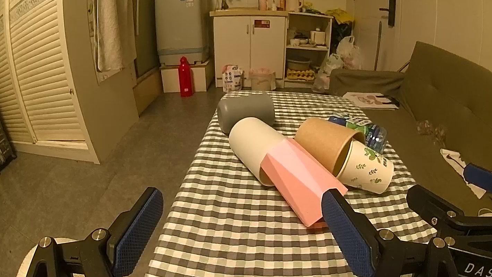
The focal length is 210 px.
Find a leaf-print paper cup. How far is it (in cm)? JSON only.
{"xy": [368, 170], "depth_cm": 25.1}
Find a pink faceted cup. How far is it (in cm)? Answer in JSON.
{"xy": [302, 182], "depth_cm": 22.4}
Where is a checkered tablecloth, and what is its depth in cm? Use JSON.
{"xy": [250, 241], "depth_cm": 22.3}
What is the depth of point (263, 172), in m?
0.279
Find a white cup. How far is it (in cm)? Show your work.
Position in the image: (250, 142)
Endpoints: (245, 166), (272, 128)
Size in the image = √((272 − 245)² + (166 − 128)²) = 47 px
Actual size ≈ 6.8 cm
Distance from the camera = focal length × actual size / size in the image = 210 × 6.8 / 47 = 30.4 cm
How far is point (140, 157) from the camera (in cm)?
119.7
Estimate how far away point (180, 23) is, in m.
1.800
